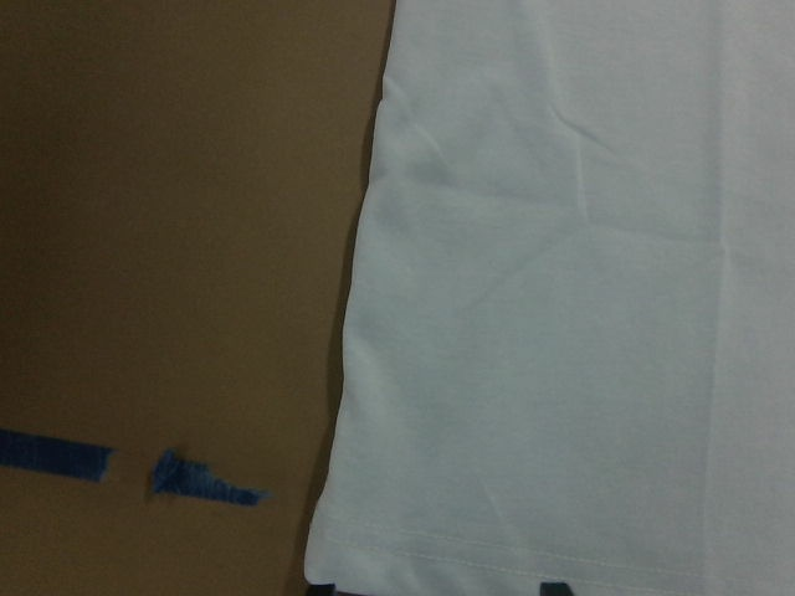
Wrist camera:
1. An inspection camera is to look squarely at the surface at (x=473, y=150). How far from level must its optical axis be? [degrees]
approx. 90°
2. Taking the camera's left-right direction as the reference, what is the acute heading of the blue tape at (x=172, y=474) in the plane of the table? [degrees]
approx. 23°
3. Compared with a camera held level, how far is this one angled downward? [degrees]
approx. 76°
